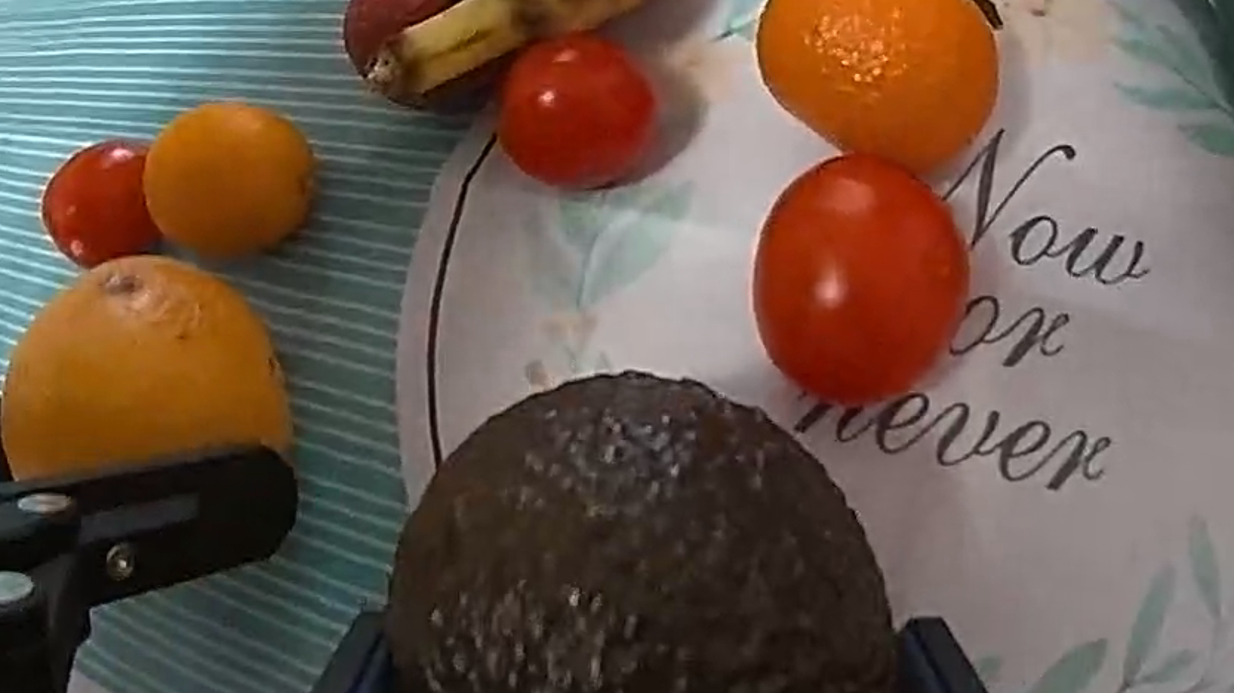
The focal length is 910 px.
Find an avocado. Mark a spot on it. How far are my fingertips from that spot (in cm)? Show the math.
Where the fingertips would meet: pixel (659, 641), depth ≈ 12.9 cm
Avocado: pixel (634, 619), depth ≈ 9.1 cm
Ahead = object depth − fingertip depth = 9.1 − 12.9 = -3.8 cm
Right of the fingertips ≈ -0.3 cm
Down from the fingertips ≈ -1.3 cm
Straight-line distance = √(ahead² + right² + down²) = √((-3.8)² + (-0.3)² + (-1.3)²) = 4.0 cm
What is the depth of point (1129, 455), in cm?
13.5
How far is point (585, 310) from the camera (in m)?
0.159
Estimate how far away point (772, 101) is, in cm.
16.3
